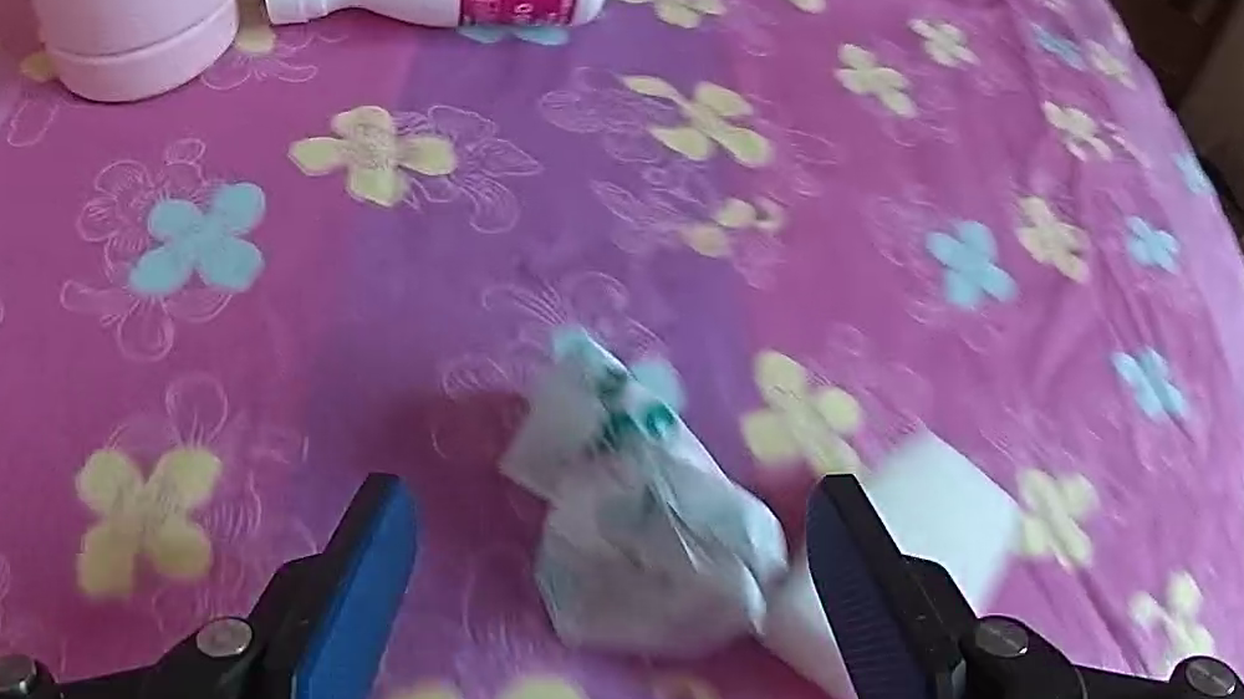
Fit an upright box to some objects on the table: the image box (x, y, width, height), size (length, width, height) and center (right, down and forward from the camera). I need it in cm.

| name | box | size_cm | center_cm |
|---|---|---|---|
| crumpled white plastic bag | [500, 331, 287, 326] | [6.9, 4.7, 4.3] | [0.4, 2.8, 15.3] |

